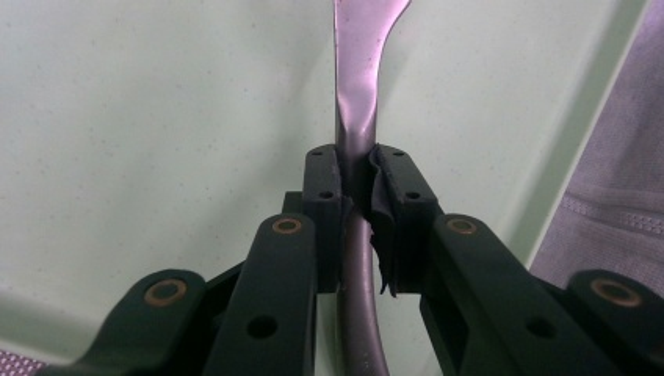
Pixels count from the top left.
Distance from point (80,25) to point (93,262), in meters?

0.074m

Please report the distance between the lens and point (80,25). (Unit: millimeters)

104mm

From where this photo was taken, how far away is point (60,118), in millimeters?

104mm

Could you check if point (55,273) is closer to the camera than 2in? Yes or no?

no

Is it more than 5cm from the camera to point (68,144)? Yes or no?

yes

